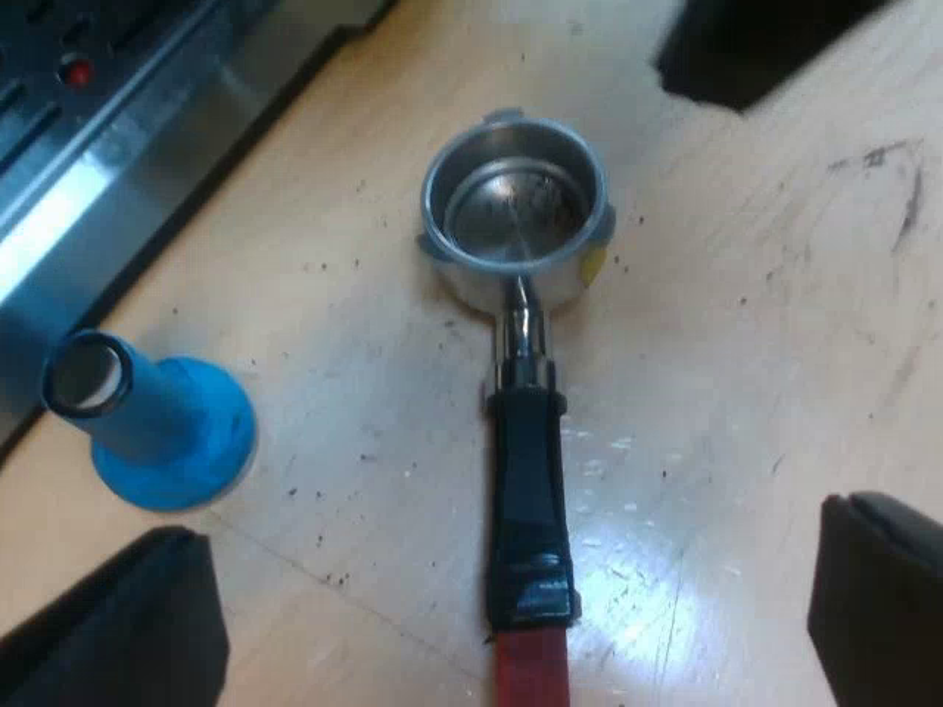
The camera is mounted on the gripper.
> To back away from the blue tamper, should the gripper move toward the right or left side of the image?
Right
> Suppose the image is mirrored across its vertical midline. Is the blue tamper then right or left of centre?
Right
